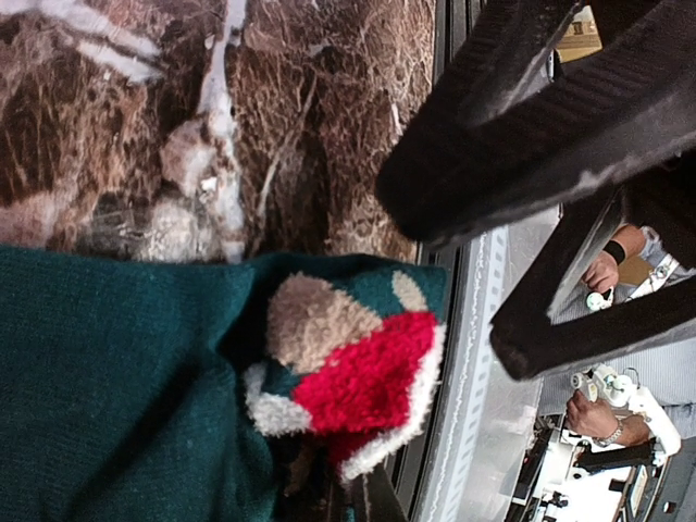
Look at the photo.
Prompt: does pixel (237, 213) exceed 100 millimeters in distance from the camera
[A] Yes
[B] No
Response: B

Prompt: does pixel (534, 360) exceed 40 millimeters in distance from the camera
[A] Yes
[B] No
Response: A

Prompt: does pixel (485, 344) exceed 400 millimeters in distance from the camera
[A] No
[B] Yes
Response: A

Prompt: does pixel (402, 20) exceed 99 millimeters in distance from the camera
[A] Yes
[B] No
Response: A

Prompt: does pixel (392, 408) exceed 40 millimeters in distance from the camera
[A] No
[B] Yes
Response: B

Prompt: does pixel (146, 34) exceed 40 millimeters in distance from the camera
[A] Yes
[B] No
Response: A

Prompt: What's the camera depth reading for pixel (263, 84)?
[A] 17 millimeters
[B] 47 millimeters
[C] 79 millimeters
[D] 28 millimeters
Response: C

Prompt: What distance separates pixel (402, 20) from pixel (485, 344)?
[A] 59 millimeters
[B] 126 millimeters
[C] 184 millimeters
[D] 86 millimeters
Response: C

